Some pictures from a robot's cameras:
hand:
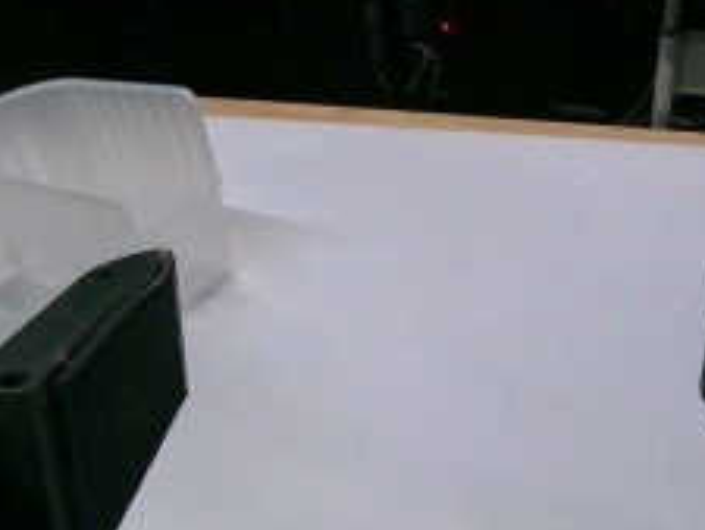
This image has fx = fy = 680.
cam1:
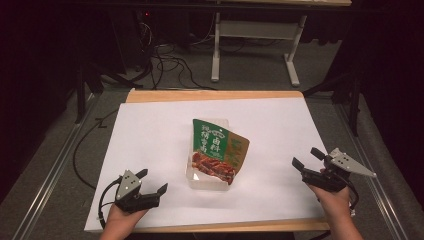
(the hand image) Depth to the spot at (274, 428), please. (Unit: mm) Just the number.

261

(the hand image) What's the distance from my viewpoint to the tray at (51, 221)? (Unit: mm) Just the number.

338

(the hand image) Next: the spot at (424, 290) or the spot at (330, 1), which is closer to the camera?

spot at (424, 290)

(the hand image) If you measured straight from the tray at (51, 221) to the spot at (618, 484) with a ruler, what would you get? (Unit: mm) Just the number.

278

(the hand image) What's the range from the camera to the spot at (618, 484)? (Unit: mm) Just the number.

215

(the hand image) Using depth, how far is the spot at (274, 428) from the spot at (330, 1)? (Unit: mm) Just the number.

1462

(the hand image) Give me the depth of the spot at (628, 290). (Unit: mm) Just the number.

297

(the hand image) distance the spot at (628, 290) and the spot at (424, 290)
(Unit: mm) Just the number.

91

